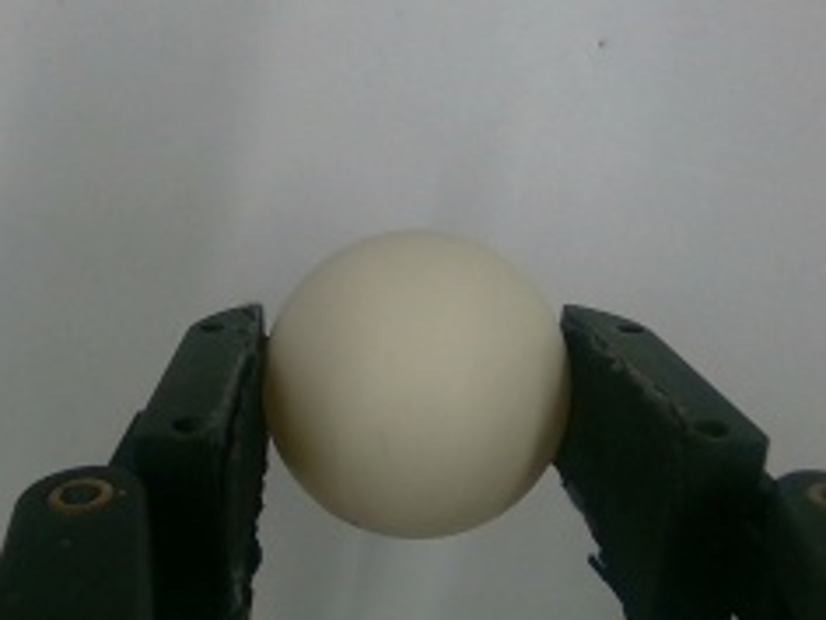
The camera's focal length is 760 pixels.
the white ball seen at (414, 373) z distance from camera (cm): 7.8
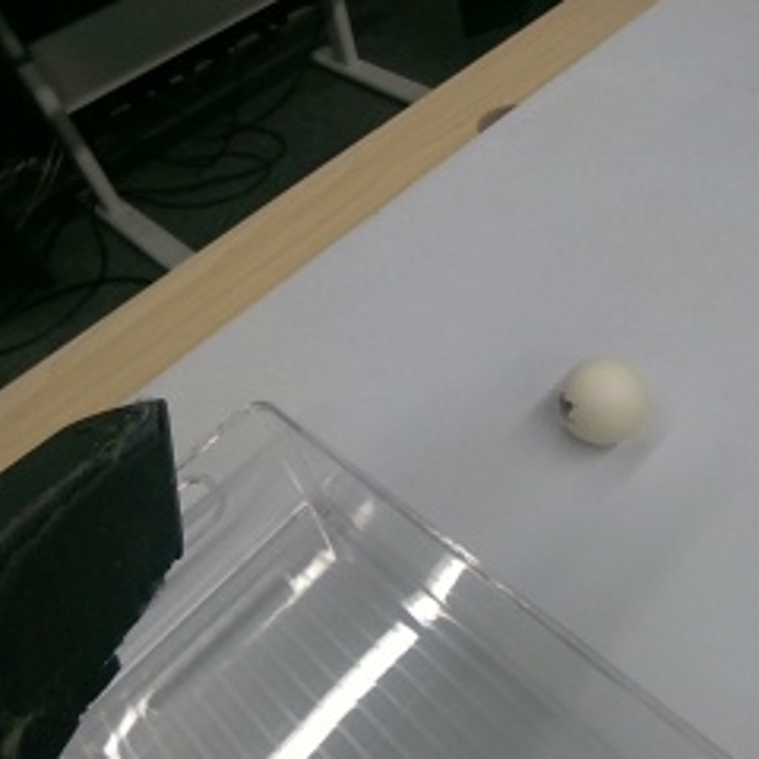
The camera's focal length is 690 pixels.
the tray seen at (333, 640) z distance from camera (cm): 29.1
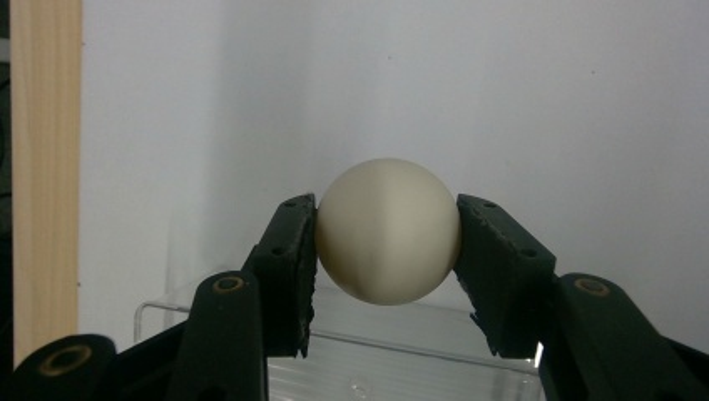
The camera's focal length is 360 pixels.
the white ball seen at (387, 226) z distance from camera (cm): 8.0
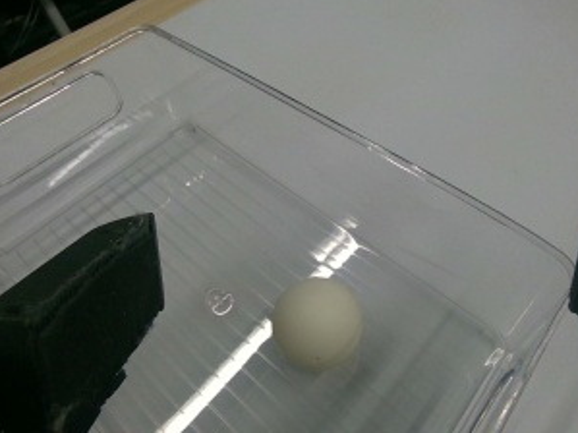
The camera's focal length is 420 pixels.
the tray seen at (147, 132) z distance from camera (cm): 31.3
